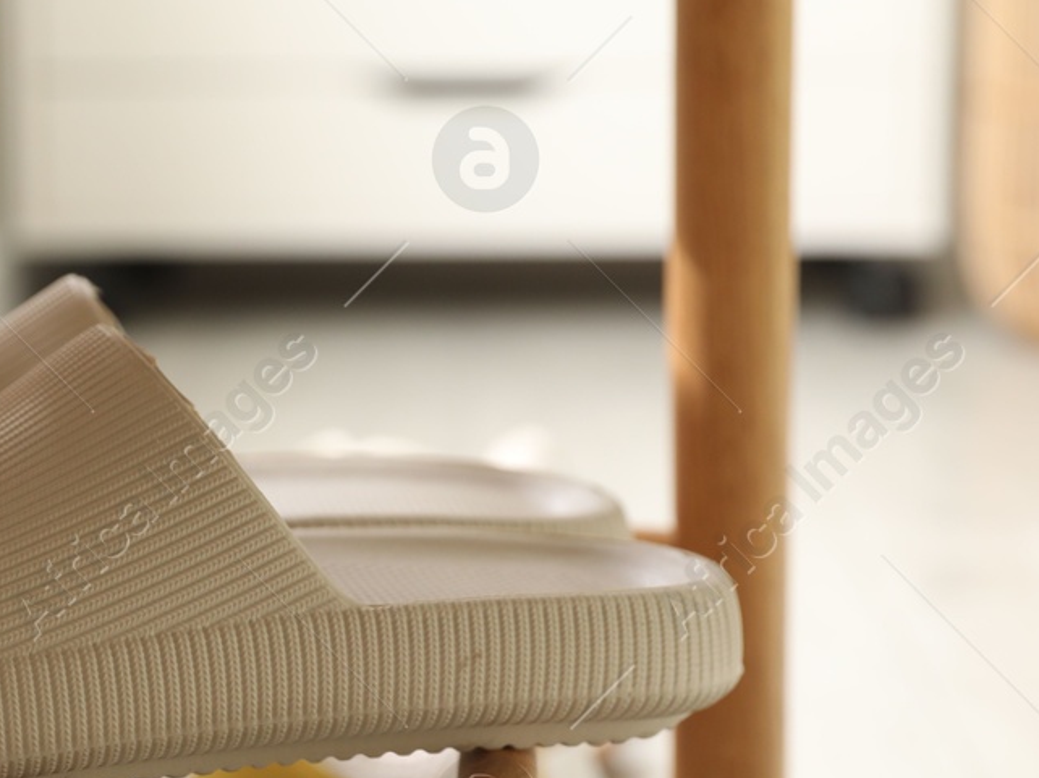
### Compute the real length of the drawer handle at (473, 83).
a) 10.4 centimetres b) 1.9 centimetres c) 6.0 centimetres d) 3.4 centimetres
a)

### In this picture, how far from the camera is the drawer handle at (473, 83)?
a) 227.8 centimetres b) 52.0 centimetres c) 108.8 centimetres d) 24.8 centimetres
a)

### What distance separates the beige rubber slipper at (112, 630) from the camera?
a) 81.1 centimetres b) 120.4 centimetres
a)

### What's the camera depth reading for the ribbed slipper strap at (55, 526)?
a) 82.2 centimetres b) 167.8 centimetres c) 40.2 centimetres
a)

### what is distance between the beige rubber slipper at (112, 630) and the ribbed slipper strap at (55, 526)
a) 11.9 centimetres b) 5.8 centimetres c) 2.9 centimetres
c)

